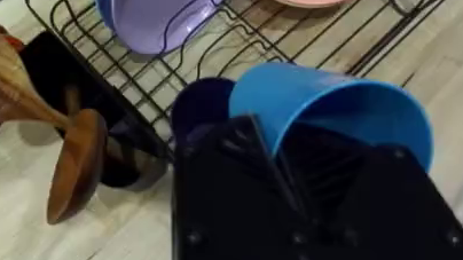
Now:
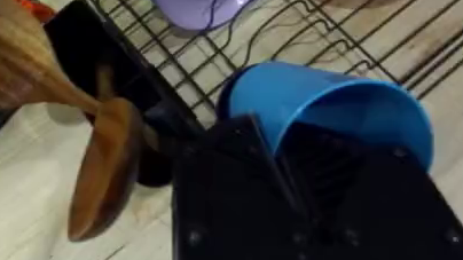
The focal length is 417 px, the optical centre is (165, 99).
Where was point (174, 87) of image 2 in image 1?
[135, 105]
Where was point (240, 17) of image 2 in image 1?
[189, 42]
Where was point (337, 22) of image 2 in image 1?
[273, 42]
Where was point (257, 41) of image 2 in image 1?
[205, 62]
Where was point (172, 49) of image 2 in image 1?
[131, 72]
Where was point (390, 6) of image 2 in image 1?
[315, 27]
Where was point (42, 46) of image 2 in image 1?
[18, 70]
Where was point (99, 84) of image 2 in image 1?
[67, 103]
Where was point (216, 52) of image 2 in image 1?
[170, 73]
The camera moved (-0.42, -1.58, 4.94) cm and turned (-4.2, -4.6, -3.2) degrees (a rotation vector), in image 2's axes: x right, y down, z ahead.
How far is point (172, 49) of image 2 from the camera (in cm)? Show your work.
Same point in image 1: (131, 72)
Lens distortion: small
Corrected for the turn = (131, 72) rotated by (4.2, 4.6, 3.2) degrees = (167, 40)
Parallax in y = 40 − 49 = -9 px, too small to triangulate
Depth by eye ≈ 44.2 cm
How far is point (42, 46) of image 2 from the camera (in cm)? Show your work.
Same point in image 1: (18, 70)
Lens distortion: small
Corrected for the turn = (18, 70) rotated by (4.2, 4.6, 3.2) degrees = (56, 33)
Parallax in x = 56 − 42 = 14 px
Pixels from centre = 56 − 165 = -109 px
Depth = (focal length × move right − pixels from centre × move ahead) / parallax = (417 × (-0.42) − (-109) × 4.94) / 14 = (-175.14 − (-538.46)) / 14 = 363.32 / 14 = 26.0 cm
